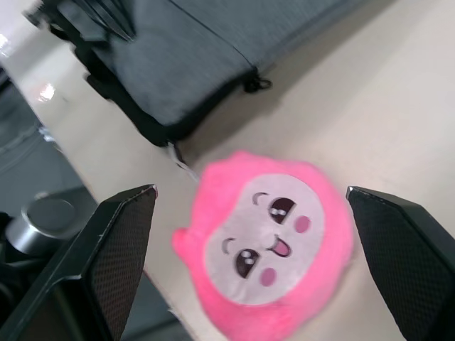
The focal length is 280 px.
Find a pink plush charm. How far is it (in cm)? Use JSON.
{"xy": [264, 249], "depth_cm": 13.4}
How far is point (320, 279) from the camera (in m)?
0.13
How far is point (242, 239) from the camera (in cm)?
13.9
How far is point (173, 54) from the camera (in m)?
0.18
